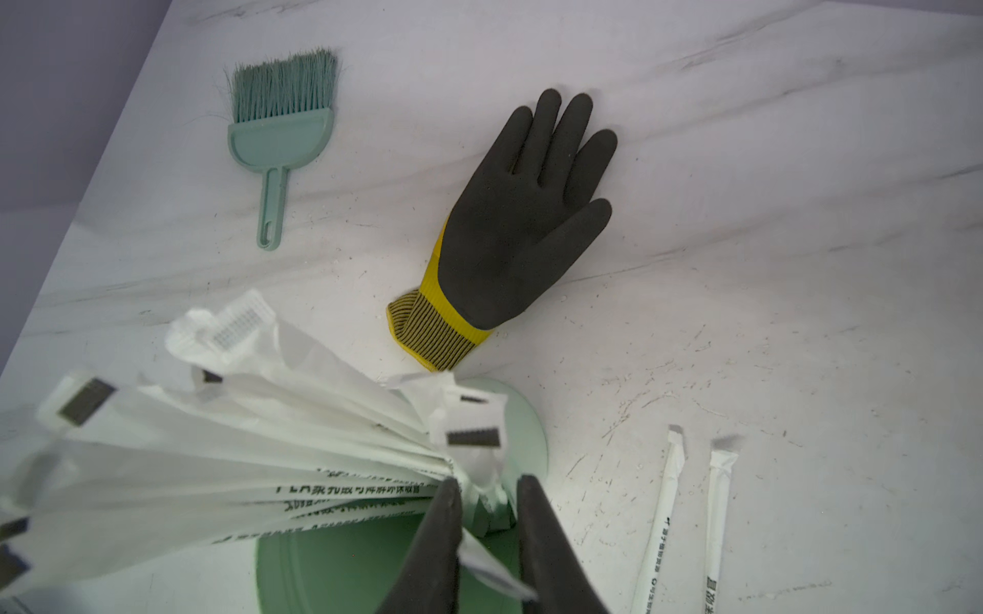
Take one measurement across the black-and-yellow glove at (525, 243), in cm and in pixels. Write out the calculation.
True size ≈ 10.4 cm
Edges: (458, 200), (566, 269)
Apparent size = sqrt((566 - 458)^2 + (269 - 200)^2) = 128 px
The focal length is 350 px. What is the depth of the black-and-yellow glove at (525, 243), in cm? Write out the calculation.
Depth = focal length * true size / apparent size = 350 * 10.4 / 128 = 28.4 cm
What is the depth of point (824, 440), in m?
0.23
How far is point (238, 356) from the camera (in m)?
0.08
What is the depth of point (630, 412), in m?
0.25
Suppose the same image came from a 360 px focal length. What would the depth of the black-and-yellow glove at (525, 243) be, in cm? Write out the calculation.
Depth = focal length * true size / apparent size = 360 * 10.4 / 128 = 29.2 cm
